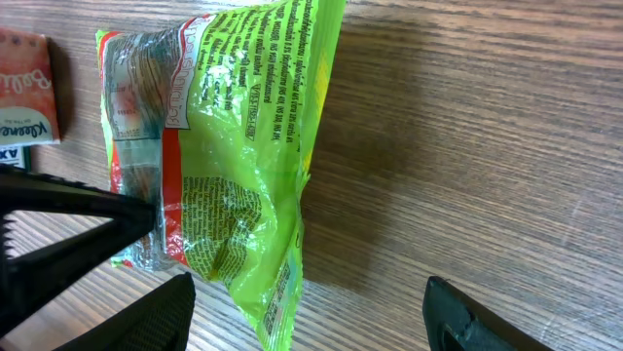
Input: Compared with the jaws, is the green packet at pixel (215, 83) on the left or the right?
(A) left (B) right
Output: A
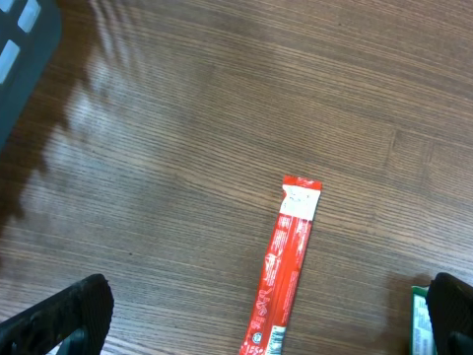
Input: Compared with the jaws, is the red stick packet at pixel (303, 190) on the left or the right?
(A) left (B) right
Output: B
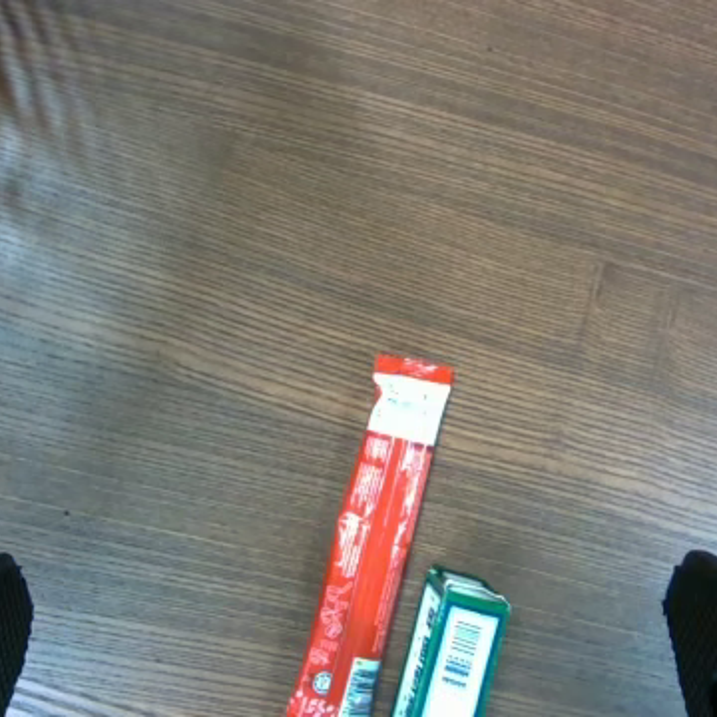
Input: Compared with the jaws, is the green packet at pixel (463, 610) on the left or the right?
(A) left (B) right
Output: B
